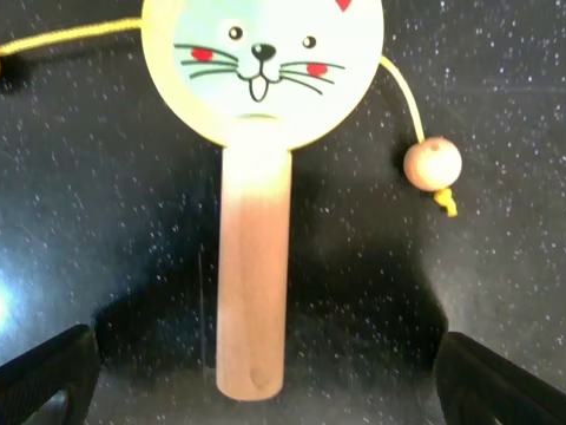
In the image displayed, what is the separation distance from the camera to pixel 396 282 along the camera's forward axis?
9.9 cm

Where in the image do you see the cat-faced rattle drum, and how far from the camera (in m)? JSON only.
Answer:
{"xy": [249, 188], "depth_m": 0.080}

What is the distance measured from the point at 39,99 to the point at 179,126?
1.37 inches

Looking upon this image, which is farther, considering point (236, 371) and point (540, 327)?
point (540, 327)

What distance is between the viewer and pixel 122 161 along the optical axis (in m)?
0.09

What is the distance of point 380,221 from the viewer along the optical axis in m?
0.10

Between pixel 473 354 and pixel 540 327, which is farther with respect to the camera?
pixel 540 327

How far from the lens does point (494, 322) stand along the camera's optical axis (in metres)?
0.10

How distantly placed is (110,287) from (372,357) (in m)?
0.07

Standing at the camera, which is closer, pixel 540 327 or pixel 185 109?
pixel 185 109

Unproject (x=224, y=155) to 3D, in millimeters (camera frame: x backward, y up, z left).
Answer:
(-83, 12, 13)

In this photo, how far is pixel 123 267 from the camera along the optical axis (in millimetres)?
94

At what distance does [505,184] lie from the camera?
3.87 inches

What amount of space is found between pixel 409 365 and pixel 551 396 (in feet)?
0.14

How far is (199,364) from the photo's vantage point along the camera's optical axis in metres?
0.10

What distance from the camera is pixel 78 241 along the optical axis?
3.67 inches

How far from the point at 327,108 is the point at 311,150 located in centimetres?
1.3

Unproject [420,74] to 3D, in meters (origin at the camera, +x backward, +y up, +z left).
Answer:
(-0.093, 0.033, -0.033)
